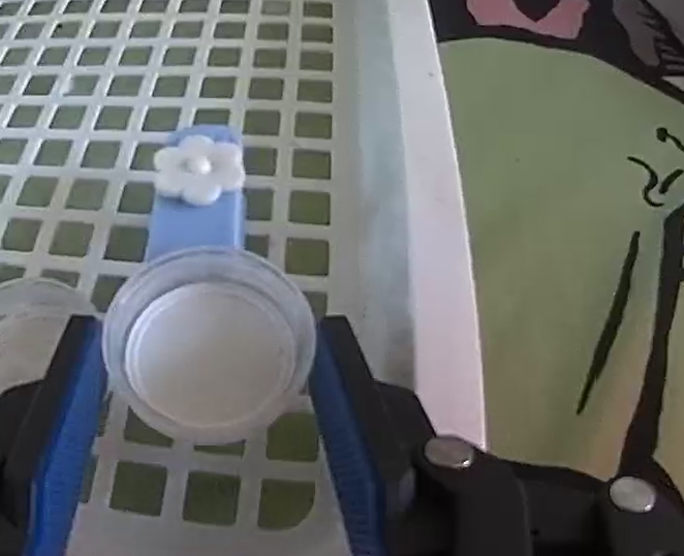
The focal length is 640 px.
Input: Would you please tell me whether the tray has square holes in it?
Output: Yes, it does.
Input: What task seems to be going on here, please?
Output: The gripper seems to be picking up or placing a small round container over the white tray.
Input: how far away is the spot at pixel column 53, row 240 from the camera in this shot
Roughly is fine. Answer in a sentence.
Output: In this image, the depth of the spot at pixel column 53, row 240 is roughly 157 mm.
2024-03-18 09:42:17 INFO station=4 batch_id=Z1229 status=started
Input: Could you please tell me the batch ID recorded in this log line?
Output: The batch ID is Z1229.
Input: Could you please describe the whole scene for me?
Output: A gripper with black and blue jaws is positioned around a small, round, clear-walled container above a white tray with square holes. A blue item with a white flower on it lies on the tray, and part of another round container shows at the left. To the right is a green surface with dark line drawings and some pink.
